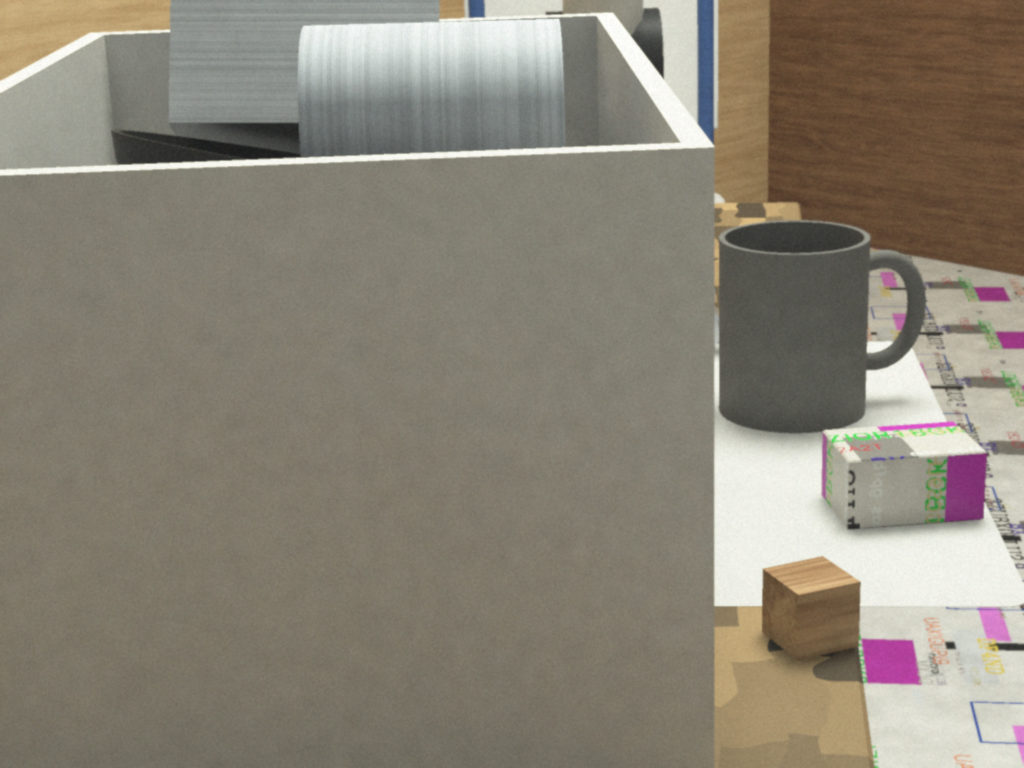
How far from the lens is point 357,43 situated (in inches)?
24.96

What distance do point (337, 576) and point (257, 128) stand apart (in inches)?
10.74

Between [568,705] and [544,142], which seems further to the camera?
[544,142]

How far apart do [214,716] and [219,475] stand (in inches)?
3.25

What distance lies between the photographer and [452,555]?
53.7cm

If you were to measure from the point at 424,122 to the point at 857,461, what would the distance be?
273mm

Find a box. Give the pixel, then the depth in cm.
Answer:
(903, 475), 78.1 cm

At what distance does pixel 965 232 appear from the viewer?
4.231m

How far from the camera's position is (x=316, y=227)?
0.504m

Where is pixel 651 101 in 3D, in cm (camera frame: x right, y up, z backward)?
(4.8, 9.7, -59.2)

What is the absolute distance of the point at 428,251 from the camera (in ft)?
1.663

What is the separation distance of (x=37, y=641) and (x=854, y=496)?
388 mm

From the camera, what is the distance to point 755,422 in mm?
918

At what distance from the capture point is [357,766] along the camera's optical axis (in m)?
0.559

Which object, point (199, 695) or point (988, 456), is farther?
point (988, 456)

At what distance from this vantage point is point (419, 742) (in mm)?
557

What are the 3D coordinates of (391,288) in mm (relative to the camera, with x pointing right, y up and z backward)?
(-36, 28, -510)

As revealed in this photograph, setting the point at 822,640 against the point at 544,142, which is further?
the point at 822,640
